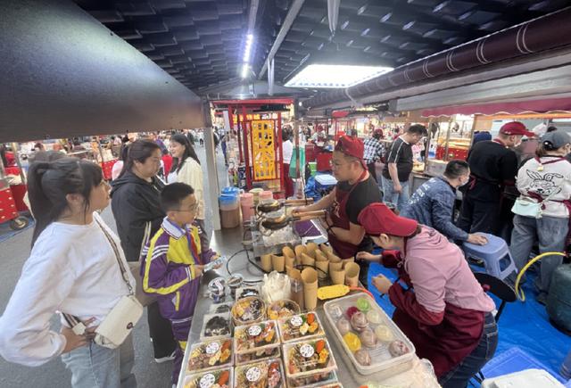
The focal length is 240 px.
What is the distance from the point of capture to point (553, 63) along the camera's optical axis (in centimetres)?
214

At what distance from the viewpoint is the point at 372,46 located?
2.80 meters

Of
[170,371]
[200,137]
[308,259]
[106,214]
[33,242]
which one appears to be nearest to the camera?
[33,242]

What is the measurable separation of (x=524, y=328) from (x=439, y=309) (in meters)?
2.42

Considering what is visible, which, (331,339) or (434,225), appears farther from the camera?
(434,225)

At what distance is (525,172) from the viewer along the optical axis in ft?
9.99

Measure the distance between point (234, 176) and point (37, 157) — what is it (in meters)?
4.94

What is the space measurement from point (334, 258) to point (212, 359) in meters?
0.97

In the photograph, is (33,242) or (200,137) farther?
(200,137)

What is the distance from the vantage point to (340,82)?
241 cm

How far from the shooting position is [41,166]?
1126 millimetres

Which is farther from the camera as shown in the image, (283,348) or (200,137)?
(200,137)

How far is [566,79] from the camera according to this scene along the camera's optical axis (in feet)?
7.18

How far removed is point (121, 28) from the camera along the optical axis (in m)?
1.17

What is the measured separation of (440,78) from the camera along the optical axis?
325cm

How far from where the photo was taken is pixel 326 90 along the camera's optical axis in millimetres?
7711

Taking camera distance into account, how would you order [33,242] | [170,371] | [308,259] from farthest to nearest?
[170,371] > [308,259] > [33,242]

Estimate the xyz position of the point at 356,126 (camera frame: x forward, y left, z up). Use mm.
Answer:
(14938, -4436, 4241)

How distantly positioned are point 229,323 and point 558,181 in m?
3.89

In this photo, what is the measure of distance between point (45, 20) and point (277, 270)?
166cm

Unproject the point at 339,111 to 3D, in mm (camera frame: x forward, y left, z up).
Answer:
(10703, -2419, 3678)

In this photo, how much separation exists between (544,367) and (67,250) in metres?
3.88

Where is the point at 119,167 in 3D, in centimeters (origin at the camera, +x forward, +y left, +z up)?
(345, 240, 39)
